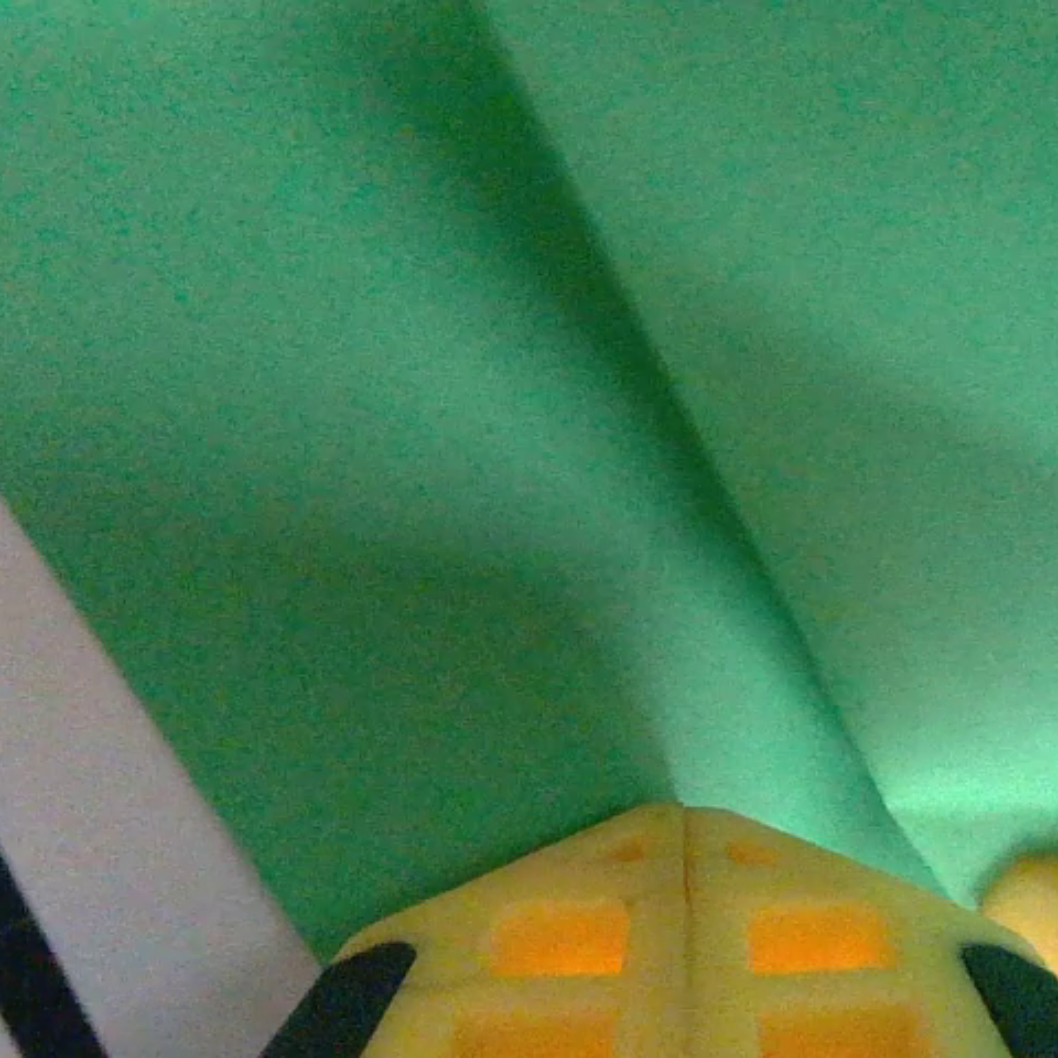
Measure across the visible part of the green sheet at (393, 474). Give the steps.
Real size ≈ 4.9 cm
Edge pixels: (96, 630), (645, 342)
Size in the image = √((645 − 96)² + (630 − 342)²) = 620 px
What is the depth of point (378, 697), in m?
0.069
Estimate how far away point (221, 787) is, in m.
0.064
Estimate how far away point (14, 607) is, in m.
0.055
